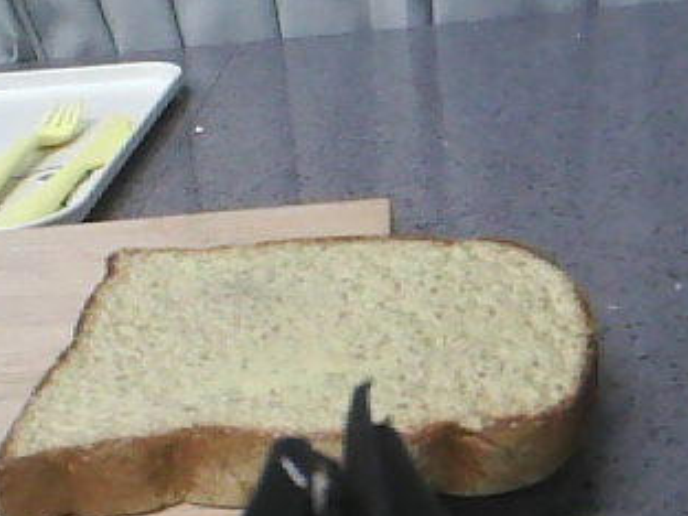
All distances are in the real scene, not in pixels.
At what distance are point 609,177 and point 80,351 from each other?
0.837 feet

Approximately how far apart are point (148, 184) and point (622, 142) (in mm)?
221

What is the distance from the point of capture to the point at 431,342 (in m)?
0.274

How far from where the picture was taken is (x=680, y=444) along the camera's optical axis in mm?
283

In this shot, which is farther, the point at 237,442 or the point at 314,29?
the point at 314,29

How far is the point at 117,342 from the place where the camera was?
29.3cm

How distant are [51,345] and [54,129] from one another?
26.3 centimetres

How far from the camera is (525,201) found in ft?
1.453

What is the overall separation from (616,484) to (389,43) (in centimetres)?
49.2

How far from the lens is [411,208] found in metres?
0.451

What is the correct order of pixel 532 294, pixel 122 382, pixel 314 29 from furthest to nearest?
pixel 314 29 > pixel 532 294 > pixel 122 382

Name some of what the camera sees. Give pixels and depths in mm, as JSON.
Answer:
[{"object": "bread", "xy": [325, 353], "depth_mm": 275}]

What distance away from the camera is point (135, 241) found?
40.2cm

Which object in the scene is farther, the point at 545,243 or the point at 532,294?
the point at 545,243

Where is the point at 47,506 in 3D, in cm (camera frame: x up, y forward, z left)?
(-5.7, 25.0, 6.8)

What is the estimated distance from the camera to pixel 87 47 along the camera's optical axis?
774 mm

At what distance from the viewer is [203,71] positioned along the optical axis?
0.694 meters

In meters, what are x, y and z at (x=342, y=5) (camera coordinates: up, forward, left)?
(0.178, 0.759, 0.001)
